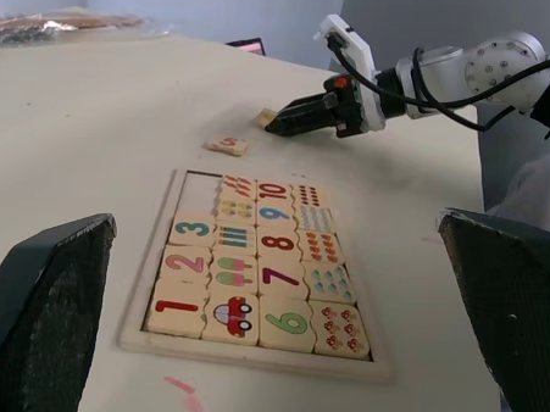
<question>To move the puzzle board @ x=248, y=282 onto the spot where the tile @ x=285, y=317 is, which way and how far in camera left/right, up/down and forward/back?</question>
<answer>19 mm right, 14 mm down, 21 mm back</answer>
<question>Would the robot find the tile narrow enough for its fingers, which open to 60 mm? (yes/no)</question>
<answer>yes</answer>
